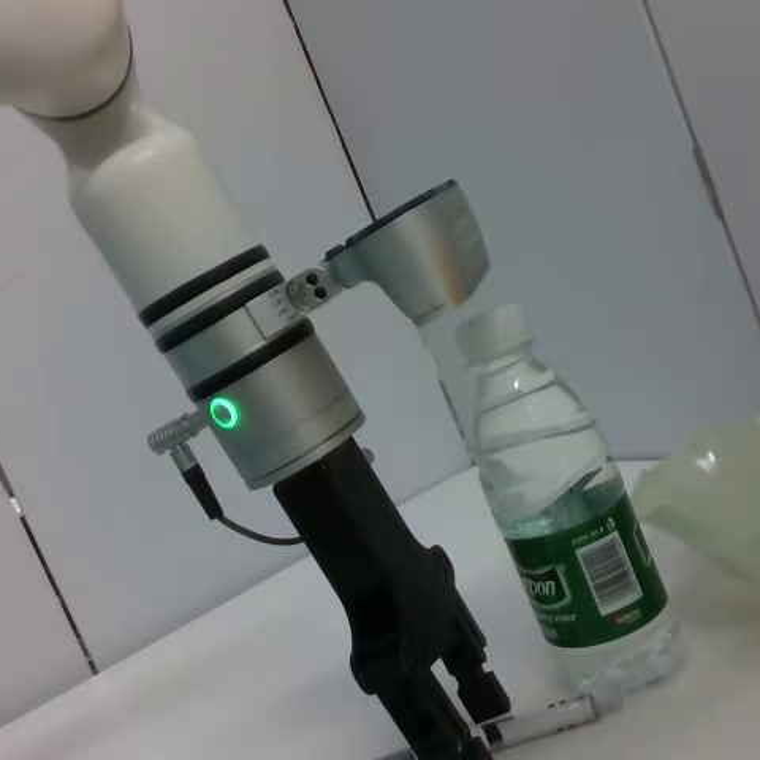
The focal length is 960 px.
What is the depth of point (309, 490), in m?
0.37
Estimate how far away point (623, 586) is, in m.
0.41
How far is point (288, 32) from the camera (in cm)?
91.2
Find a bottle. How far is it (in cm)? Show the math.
Pixel: (553, 486)
Opposite edges: (484, 313), (635, 691)
Size in pixels = √((635 - 484)² + (691 - 313)²) = 407 px
Physical size ≈ 17.5 cm
Depth = focal length · physical size / size in pixels = 960 · 17.5 / 407 = 41.3 cm
